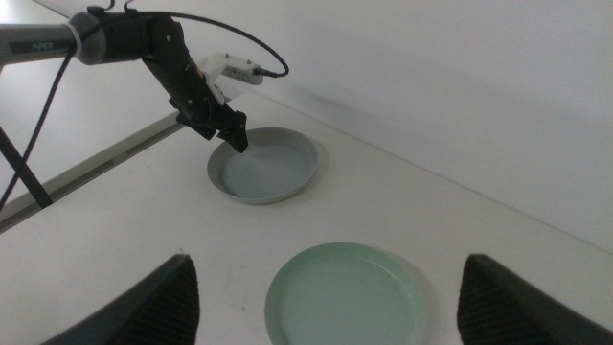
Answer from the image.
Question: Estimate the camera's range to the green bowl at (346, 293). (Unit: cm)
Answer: Roughly 53.4 cm.

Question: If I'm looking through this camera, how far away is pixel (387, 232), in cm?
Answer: Roughly 60.5 cm.

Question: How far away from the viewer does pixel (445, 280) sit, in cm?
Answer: Roughly 54.1 cm.

